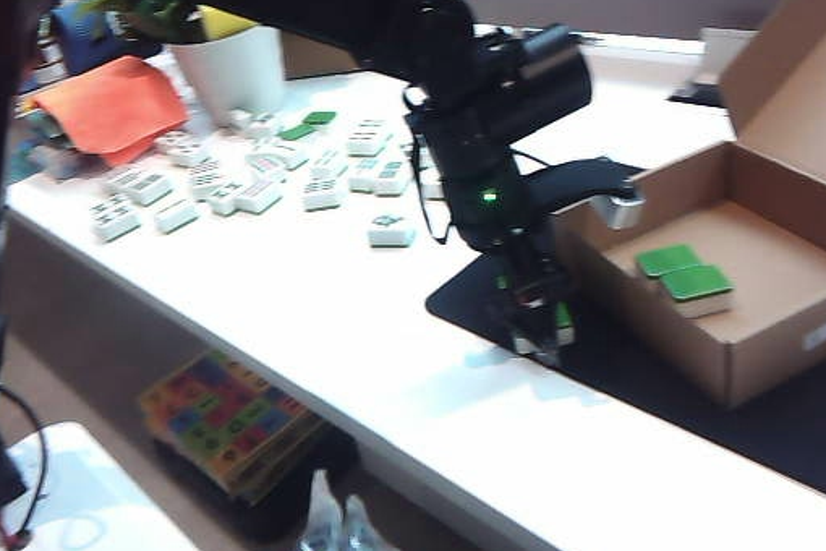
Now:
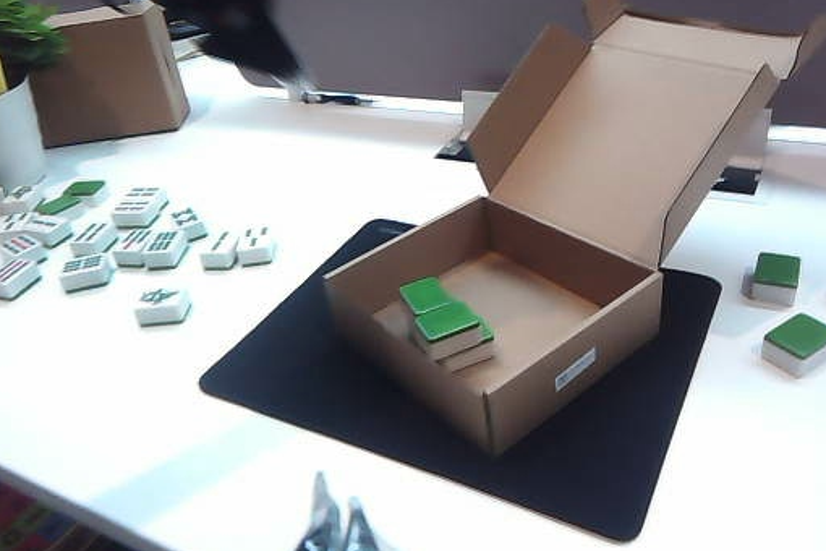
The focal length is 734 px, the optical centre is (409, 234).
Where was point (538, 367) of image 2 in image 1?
[786, 324]
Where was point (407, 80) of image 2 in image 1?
[639, 17]
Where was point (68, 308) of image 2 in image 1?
[306, 226]
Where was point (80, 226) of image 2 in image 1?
[316, 152]
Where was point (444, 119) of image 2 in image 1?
[679, 59]
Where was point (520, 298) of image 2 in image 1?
[762, 252]
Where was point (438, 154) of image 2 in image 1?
[669, 96]
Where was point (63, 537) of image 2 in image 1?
[280, 431]
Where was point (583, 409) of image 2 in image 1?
out of view
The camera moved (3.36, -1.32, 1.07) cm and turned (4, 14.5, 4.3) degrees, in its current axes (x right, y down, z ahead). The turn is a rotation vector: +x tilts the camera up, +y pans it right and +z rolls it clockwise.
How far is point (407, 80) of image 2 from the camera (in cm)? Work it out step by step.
In image 1: (639, 17)
Lens distortion: small
Without the rotation = (639, 17) rotated by (-4, -14.5, -4.3) degrees = (430, 71)
Shift in x = 430 - 407 = 23 px
Pixels from centre = 430 - 409 = 21 px
Depth = (focal length * move right - pixels from centre * move ahead) / shift = (734 * 3.36 - 21 * 1.07) / 23 = (2466.24 - 22.47) / 23 = 2443.77 / 23 = 106.3 cm
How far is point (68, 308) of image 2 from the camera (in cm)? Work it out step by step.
In image 1: (306, 226)
Lens distortion: small
Without the rotation = (306, 226) rotated by (-4, -14.5, -4.3) degrees = (106, 294)
Shift in x = 106 - 68 = 38 px
Pixels from centre = 106 - 409 = -303 px
Depth = (focal length * move right - pixels from centre * move ahead) / shift = (734 * 3.36 - (-303) * 1.07) / 38 = (2466.24 - (-324.21)) / 38 = 2790.45 / 38 = 73.4 cm
